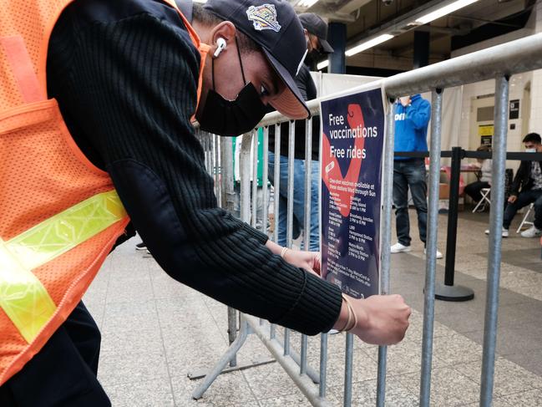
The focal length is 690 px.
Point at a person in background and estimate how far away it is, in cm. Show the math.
Position in the image: (299, 153)
Endpoints: (286, 245), (312, 14)
Span in the image = sqrt((312 - 286)**2 + (245 - 14)**2) = 232 px
True span ~ 125.1 cm
Distance = focal length * true span / span in the image = 690 * 125.1 / 232 = 372.1 cm
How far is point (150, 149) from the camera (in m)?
1.956
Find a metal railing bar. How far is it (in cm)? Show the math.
Position in the image: (306, 214)
Endpoints: (303, 372), (308, 119)
Span in the image = sqrt((308 - 303)**2 + (372 - 119)**2) = 253 px
True span ~ 95.4 cm
Distance = focal length * true span / span in the image = 690 * 95.4 / 253 = 260.2 cm
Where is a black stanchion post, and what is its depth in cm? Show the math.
Position in the image: (452, 236)
Endpoints: (452, 299), (455, 147)
Span in the image = sqrt((455 - 452)**2 + (299 - 147)**2) = 152 px
True span ~ 92.4 cm
Distance = focal length * true span / span in the image = 690 * 92.4 / 152 = 419.4 cm
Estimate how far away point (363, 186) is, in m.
2.309
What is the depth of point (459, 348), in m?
3.521
